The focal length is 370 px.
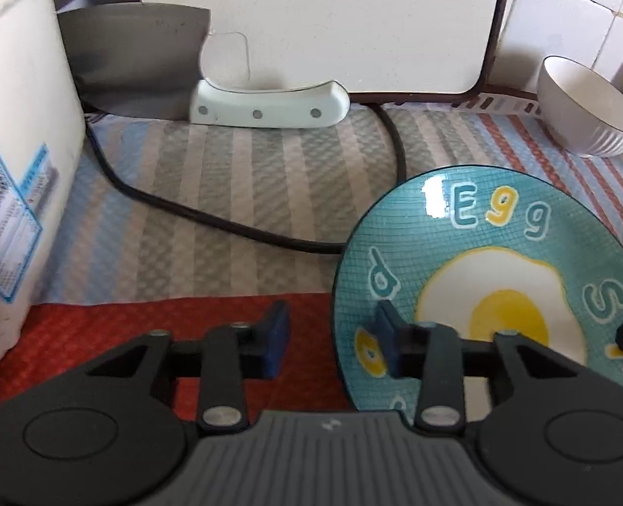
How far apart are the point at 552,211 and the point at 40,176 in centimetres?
28.9

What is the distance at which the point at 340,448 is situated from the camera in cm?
5.6

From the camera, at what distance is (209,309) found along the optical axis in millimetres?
182

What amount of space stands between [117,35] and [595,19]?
459 millimetres

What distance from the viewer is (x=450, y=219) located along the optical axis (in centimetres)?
19.6

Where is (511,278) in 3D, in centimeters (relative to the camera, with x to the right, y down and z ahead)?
(11.1, 1.6, 18.7)

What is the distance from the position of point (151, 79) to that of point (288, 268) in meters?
0.17

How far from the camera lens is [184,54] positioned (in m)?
0.22

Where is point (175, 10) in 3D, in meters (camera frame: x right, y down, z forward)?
(-0.091, -0.155, 0.192)

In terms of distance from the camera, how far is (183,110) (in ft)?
0.81

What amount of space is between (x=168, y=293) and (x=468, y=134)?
0.25 m

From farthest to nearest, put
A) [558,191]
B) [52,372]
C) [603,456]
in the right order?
1. [558,191]
2. [52,372]
3. [603,456]

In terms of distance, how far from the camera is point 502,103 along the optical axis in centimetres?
30.5

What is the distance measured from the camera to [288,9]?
8.35 inches

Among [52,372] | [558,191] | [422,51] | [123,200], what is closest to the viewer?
[52,372]

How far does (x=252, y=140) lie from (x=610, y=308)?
0.848 feet

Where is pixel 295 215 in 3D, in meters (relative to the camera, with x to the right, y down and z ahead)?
(-0.009, -0.022, 0.216)

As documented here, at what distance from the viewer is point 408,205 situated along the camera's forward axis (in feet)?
0.62

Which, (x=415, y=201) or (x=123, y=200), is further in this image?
(x=123, y=200)

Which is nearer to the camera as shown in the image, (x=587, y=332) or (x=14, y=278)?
(x=14, y=278)

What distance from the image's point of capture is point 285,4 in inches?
8.24

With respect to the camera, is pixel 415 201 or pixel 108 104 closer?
pixel 415 201

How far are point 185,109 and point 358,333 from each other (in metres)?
0.20
